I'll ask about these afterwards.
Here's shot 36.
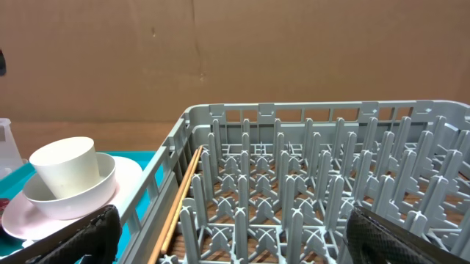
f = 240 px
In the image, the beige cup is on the left.
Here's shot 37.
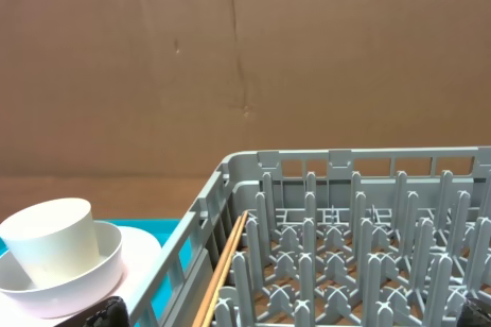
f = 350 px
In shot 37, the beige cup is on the left.
